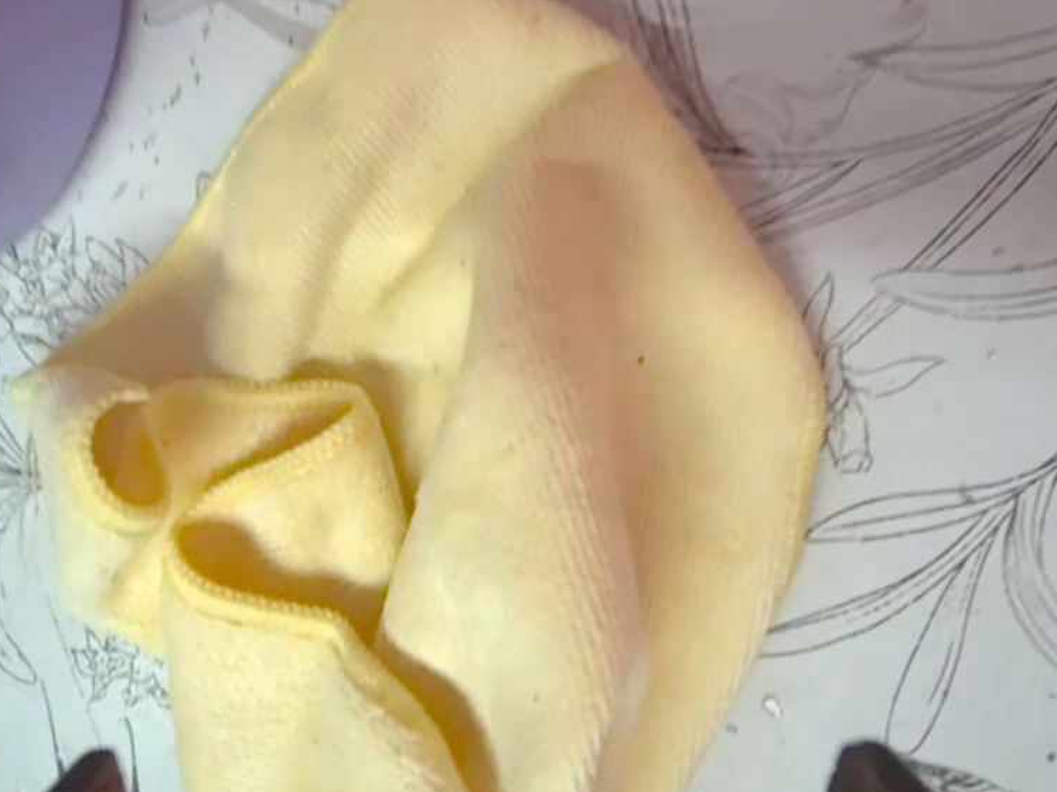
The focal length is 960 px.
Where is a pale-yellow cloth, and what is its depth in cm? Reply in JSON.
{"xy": [478, 430], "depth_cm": 18.1}
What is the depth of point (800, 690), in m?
0.210
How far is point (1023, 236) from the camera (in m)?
0.198
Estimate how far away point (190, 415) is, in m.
0.217
